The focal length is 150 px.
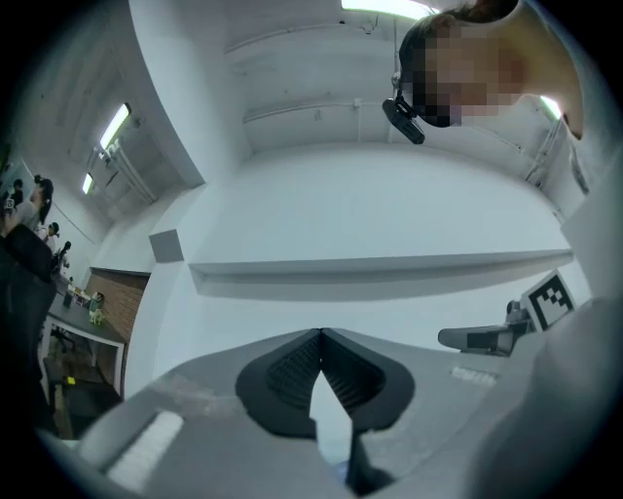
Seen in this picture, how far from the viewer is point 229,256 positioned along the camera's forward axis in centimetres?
70.8

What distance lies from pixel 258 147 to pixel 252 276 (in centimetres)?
163.9

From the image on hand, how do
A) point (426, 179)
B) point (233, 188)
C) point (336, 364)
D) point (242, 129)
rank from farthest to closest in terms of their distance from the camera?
point (242, 129) > point (233, 188) > point (426, 179) > point (336, 364)

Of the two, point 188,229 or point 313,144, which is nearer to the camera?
point 188,229

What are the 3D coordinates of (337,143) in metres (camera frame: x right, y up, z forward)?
(0.252, 1.230, 1.429)

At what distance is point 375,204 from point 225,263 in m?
0.893

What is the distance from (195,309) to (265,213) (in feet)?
2.441

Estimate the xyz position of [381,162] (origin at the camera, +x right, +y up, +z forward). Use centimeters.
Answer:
(57.1, 77.7, 108.6)

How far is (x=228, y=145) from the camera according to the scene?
1122 mm

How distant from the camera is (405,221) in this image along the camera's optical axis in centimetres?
69.5

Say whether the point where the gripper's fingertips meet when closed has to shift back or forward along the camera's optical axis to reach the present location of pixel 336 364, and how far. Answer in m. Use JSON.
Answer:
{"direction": "back", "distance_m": 0.026}

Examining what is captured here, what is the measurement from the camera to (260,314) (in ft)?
2.235

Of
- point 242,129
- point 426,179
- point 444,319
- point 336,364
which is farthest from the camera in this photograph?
point 242,129

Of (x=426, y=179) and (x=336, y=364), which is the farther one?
(x=426, y=179)

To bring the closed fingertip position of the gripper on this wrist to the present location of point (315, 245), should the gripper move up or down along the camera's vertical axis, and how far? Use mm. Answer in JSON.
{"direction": "up", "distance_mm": 85}

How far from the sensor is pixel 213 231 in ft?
2.774

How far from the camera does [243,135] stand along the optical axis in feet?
4.368

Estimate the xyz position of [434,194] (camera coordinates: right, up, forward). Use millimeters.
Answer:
(819, 395, 799)

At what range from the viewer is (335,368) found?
0.278ft

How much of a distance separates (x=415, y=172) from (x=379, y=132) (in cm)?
75.5

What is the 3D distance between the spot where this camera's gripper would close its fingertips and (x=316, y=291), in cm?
62.1

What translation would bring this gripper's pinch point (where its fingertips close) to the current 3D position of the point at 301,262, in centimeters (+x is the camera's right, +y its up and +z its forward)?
(-7.1, 0.5, 55.0)

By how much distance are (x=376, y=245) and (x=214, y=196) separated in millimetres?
1172

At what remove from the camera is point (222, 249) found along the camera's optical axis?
0.747 metres

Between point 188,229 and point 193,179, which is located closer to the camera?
point 188,229

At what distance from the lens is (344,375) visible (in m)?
0.075

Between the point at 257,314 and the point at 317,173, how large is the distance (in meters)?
1.045
